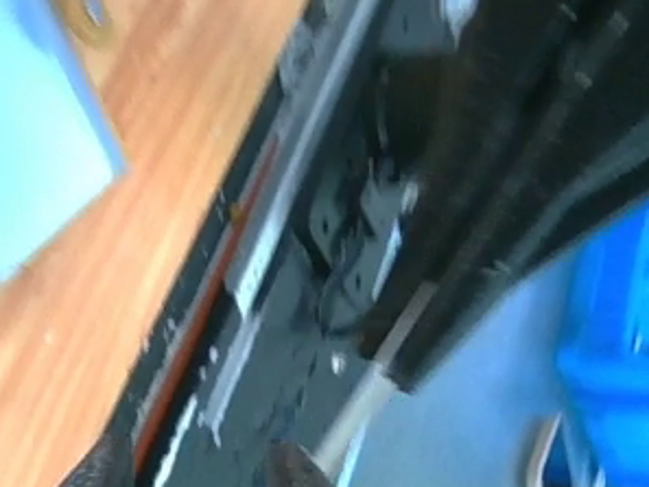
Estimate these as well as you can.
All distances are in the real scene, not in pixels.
How far is the spot at pixel <390, 66> located from the spot at pixel <60, 359>?
9.8 in

Between the spot at pixel <123, 73> and the spot at pixel <252, 346>, how far is it?
5.0 in

How far into the scene is the spot at pixel <390, 66>, counting from the camera?
18.9 in

At what distance from the camera does the spot at pixel <549, 455> appear?
28.1 in

Distance of the spot at pixel <250, 14> from the lens?
15.8 in

From where this photo was taken, how far away is the spot at pixel <252, 346>?
15.6 in

Tell me the distance from the viewpoint to the spot at pixel <60, 359>.
11.7 in

